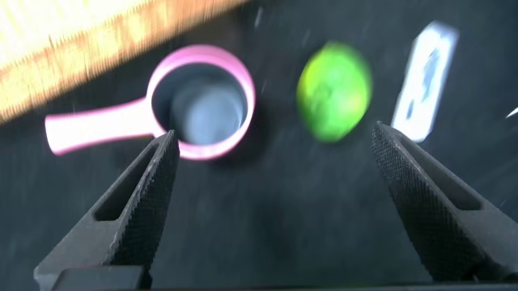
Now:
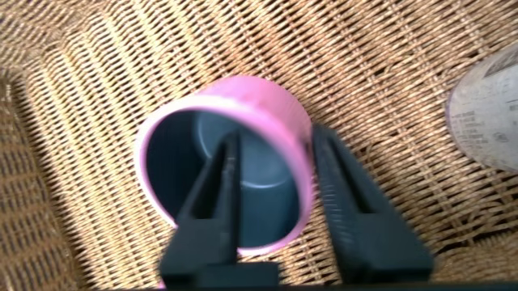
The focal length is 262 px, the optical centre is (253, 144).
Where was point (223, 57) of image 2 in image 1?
out of view
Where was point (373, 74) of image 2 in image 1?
out of view
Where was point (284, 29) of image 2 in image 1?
out of view
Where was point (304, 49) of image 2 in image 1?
out of view
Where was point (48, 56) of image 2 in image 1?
out of view
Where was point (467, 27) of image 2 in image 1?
out of view
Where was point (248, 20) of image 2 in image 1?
out of view
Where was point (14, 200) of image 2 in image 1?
out of view
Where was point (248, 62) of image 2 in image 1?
out of view
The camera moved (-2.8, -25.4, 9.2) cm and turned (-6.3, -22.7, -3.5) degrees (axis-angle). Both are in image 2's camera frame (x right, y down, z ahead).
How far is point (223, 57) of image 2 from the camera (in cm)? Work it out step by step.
Same point in image 1: out of view, so can't triangulate
Depth ≈ 19.3 cm
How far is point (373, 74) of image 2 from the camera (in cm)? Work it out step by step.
Same point in image 1: out of view, so can't triangulate
Depth ≈ 16.7 cm
